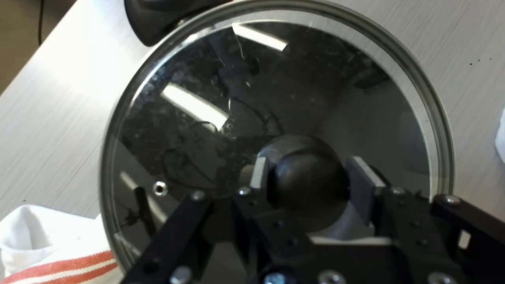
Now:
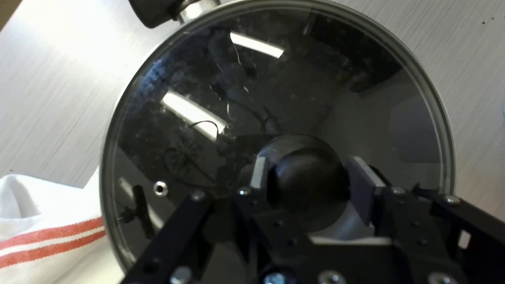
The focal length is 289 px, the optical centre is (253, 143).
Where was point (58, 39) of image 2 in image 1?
[77, 76]
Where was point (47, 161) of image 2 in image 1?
[60, 191]
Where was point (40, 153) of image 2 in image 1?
[53, 184]
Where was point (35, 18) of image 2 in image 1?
[56, 56]
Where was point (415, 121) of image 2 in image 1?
[415, 159]
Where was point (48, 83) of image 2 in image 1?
[65, 117]
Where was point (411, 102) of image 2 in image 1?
[411, 141]
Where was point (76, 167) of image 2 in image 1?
[88, 197]
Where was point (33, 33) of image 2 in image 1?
[53, 70]
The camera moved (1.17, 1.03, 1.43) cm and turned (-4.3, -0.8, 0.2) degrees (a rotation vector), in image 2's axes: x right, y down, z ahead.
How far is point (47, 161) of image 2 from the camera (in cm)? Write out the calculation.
Match in image 1: (60, 191)
Lens distortion: small
With the camera's turn undone = (60, 191) rotated by (4.3, 0.8, -0.2) degrees = (68, 169)
Disparity in x = 68 - 47 = 21 px
Pixels from centre = 68 - 253 = -185 px
Depth = (focal length * move right - pixels from centre * move ahead) / disparity = (289 * 1.17 - (-185) * 1.43) / 21 = (338.13 - (-264.55)) / 21 = 602.68 / 21 = 28.7 cm
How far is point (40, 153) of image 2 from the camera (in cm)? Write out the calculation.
Match in image 1: (53, 184)
Lens distortion: small
With the camera's turn undone = (53, 184) rotated by (4.3, 0.8, -0.2) degrees = (61, 162)
Disparity in x = 61 - 40 = 21 px
Pixels from centre = 61 - 253 = -192 px
Depth = (focal length * move right - pixels from centre * move ahead) / disparity = (289 * 1.17 - (-192) * 1.43) / 21 = (338.13 - (-274.56)) / 21 = 612.69 / 21 = 29.2 cm
